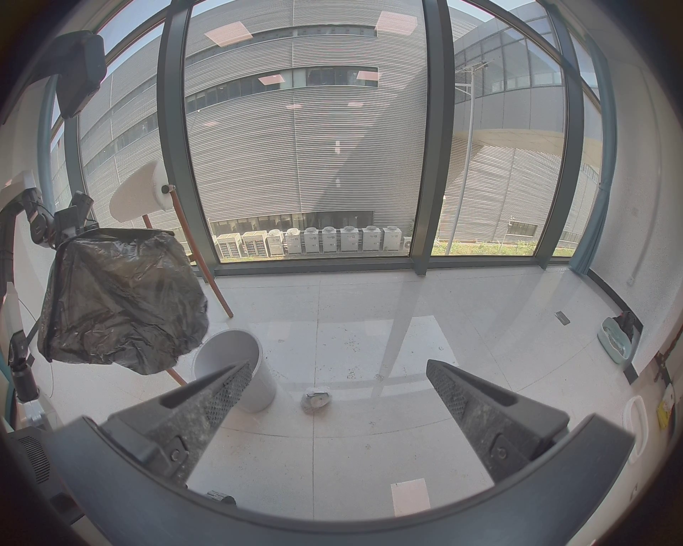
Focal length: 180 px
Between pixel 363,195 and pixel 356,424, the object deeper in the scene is pixel 363,195.
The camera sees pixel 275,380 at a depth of 62.7cm.
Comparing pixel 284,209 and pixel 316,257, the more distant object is pixel 316,257.
